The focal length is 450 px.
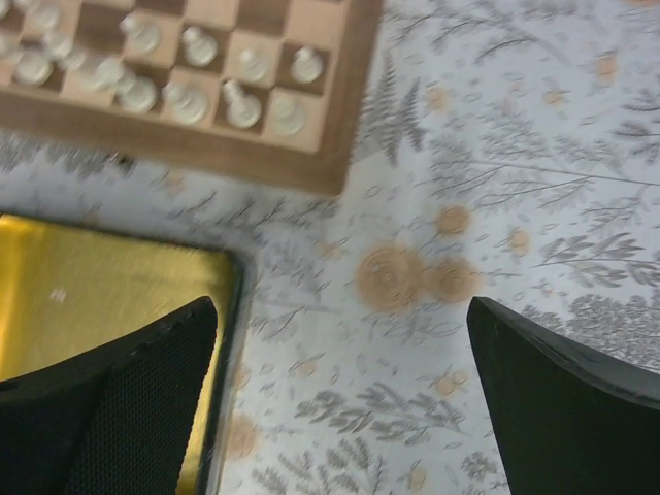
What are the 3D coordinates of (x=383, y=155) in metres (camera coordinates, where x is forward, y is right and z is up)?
(0.291, 0.035, 0.060)

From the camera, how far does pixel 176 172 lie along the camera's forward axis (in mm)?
293

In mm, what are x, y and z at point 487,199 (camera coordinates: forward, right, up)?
(289, 103, 31)

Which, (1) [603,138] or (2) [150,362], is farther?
(1) [603,138]

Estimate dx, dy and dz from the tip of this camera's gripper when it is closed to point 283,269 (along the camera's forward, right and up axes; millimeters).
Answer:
(140, -35, 6)

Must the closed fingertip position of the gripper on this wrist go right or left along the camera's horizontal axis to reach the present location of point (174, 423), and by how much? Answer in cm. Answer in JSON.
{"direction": "left", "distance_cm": 4.4}

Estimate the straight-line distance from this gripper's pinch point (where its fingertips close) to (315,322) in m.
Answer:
0.142

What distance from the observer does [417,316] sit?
0.940 ft

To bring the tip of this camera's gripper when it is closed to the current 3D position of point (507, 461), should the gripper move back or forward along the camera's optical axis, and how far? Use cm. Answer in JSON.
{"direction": "back", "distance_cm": 3.5}

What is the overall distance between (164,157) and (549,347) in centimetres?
23.9

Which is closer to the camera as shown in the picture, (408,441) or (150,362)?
(150,362)

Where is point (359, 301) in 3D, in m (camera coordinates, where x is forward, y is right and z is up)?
(0.287, 0.019, -0.035)

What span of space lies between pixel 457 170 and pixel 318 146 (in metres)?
0.094

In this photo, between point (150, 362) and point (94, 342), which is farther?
point (94, 342)

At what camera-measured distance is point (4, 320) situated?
0.286 m

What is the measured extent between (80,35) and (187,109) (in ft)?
0.259

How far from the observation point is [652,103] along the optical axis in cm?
29.0

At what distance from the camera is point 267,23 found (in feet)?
0.886

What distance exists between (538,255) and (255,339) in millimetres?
192

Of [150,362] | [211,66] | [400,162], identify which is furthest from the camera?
[400,162]

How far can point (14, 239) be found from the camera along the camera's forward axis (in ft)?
0.941

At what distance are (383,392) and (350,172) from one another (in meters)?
0.143

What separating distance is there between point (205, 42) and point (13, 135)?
0.143 m

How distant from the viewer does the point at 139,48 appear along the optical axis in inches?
10.66

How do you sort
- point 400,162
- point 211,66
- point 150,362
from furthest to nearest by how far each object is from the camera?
point 400,162, point 211,66, point 150,362

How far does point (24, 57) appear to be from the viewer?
0.268 m

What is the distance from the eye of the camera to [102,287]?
28.6cm
